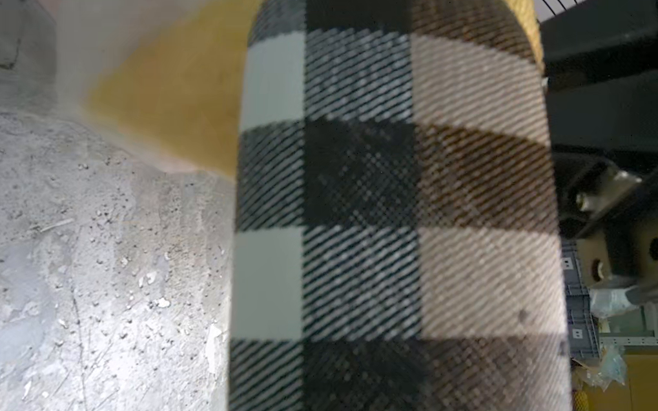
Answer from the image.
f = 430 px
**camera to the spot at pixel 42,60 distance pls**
19.4 cm

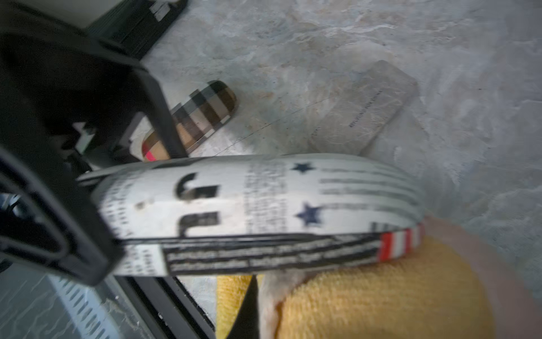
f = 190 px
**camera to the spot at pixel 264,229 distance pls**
5.9 cm

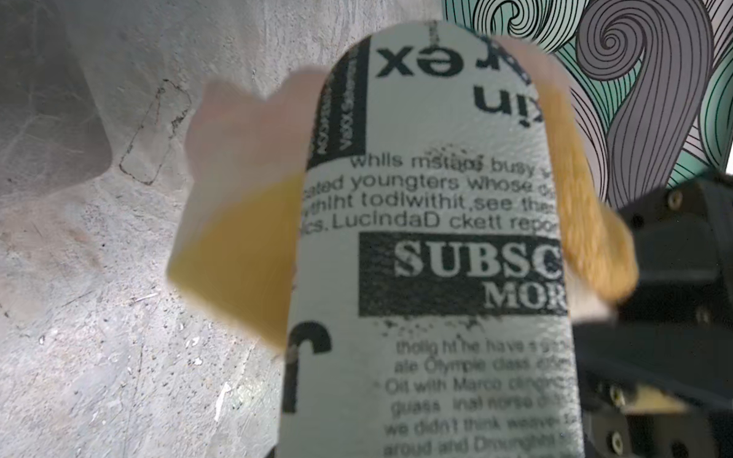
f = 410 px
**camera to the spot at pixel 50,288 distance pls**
20.6 cm

